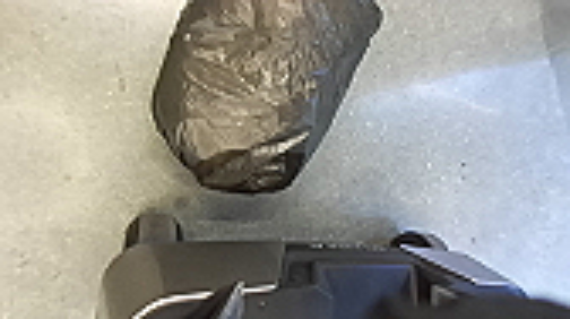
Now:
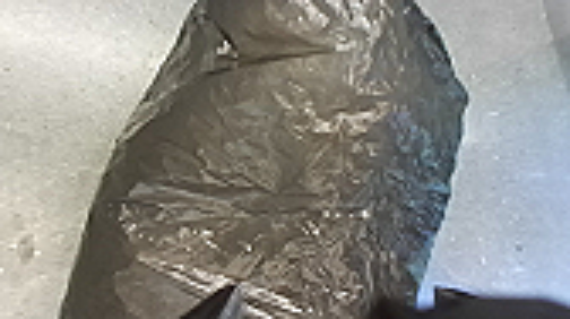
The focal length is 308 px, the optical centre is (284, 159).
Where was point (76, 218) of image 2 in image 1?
[149, 72]
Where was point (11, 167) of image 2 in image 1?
[114, 35]
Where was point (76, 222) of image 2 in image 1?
[149, 74]
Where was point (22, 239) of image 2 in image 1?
[120, 78]
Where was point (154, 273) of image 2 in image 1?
[200, 57]
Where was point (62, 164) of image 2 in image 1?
[141, 38]
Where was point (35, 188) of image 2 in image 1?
[127, 49]
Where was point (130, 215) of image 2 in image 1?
[191, 34]
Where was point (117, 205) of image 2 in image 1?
[186, 30]
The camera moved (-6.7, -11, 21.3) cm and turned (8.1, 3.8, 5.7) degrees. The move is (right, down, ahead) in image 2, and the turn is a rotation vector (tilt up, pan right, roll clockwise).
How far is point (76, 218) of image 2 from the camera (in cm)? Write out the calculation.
Same point in image 1: (149, 72)
Lens distortion: small
Corrected for the turn = (149, 72) rotated by (-8.1, -3.8, -5.7) degrees = (122, 130)
Disparity in y = 130 − 218 = -88 px
Pixels from centre = 130 − 159 = -29 px
Depth = (focal length × move down − pixels from centre × move ahead) ÷ disparity = (308 × (-11) − (-29) × 21.3) ÷ (-88) = (-3388 − (-617.7)) ÷ (-88) = -2770.3 ÷ (-88) = 31.5 cm
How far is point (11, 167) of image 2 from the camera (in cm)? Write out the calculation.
Same point in image 1: (114, 35)
Lens distortion: small
Corrected for the turn = (114, 35) rotated by (-8.1, -3.8, -5.7) degrees = (85, 97)
Disparity in x = 85 − 11 = 74 px
Pixels from centre = 85 − 284 = -199 px
Depth = (focal length × move right − pixels from centre × move ahead) ÷ disparity = (308 × (-6.7) − (-199) × 21.3) ÷ 74 = (-2063.6 − (-4238.7)) ÷ 74 = 2175.1 ÷ 74 = 29.4 cm
